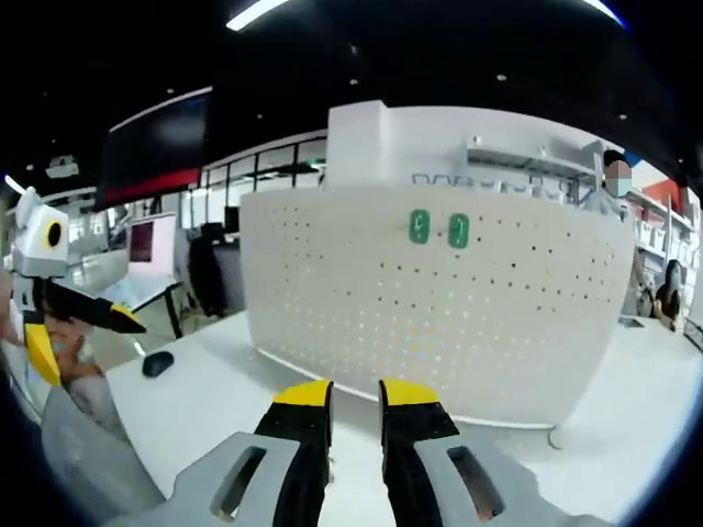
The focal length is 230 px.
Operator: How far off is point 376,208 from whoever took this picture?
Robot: It's roughly 31.0 cm from the lens.
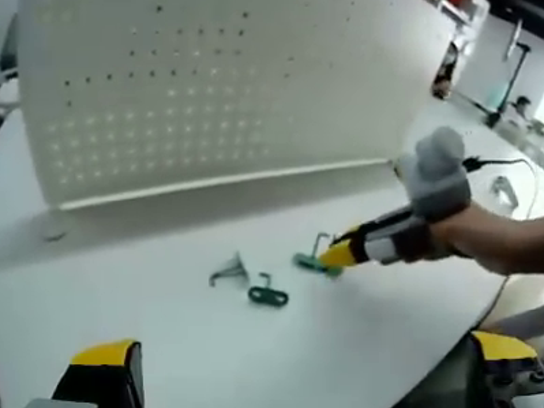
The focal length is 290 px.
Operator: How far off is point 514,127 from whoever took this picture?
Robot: It's roughly 232.9 cm from the lens.
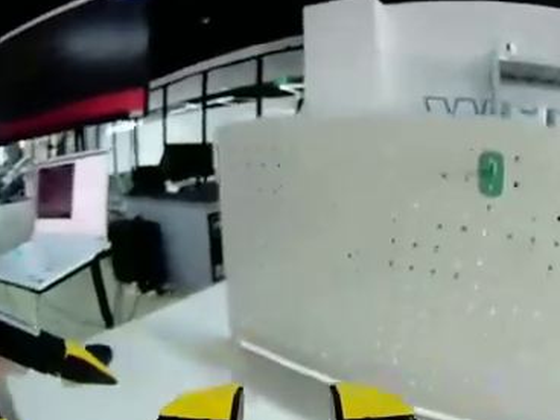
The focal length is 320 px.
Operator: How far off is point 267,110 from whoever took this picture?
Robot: It's roughly 398.7 cm from the lens.
